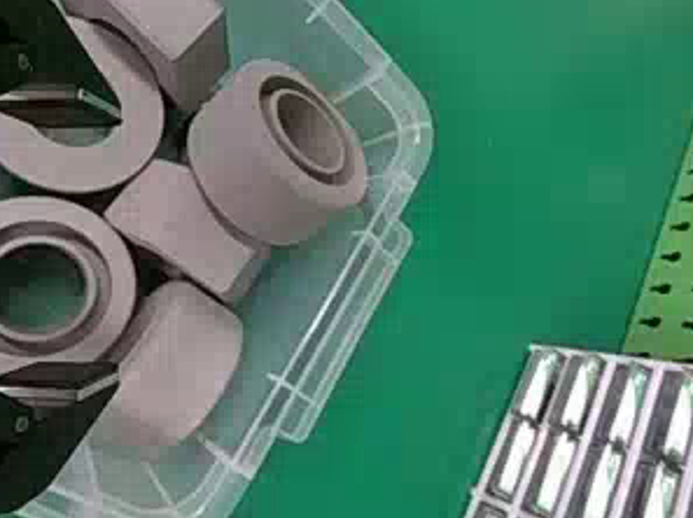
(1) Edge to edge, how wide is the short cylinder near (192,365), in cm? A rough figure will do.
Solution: 5 centimeters
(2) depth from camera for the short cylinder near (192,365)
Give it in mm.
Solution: 263 millimeters
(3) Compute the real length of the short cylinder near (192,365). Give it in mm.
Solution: 82 millimeters
